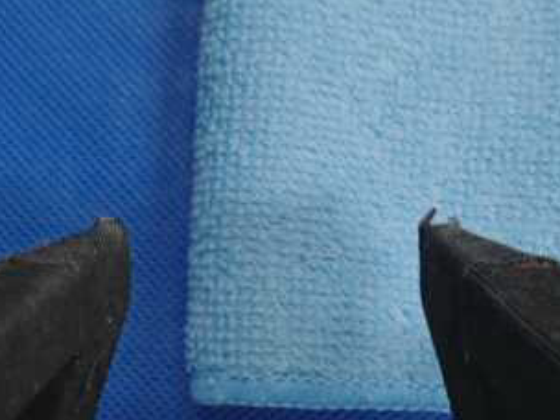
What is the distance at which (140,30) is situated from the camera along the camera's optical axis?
0.202 metres

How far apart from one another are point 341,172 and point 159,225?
0.115ft

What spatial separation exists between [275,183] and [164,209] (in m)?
0.027

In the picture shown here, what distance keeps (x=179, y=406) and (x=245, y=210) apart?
0.039 meters

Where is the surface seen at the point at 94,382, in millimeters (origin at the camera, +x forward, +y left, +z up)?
(153, 24, -23)

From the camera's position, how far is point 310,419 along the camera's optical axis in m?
0.197

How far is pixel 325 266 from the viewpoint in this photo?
0.183 m

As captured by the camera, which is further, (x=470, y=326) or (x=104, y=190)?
(x=104, y=190)

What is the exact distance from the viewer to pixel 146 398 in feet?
0.649

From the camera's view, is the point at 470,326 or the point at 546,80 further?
the point at 546,80

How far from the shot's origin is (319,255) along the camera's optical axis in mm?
182

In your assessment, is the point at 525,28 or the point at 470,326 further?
the point at 525,28

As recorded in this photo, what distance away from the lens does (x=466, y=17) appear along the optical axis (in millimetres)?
193

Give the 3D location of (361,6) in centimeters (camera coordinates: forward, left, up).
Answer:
(18.8, -1.3, 3.3)

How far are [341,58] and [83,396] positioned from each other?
0.070 m

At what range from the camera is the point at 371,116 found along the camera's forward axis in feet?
0.613

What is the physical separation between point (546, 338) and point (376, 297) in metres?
0.072

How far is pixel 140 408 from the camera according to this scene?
0.648 ft

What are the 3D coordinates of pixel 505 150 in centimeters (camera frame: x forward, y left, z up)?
(19.3, -3.7, 1.0)

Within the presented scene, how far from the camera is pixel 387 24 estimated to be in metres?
0.189
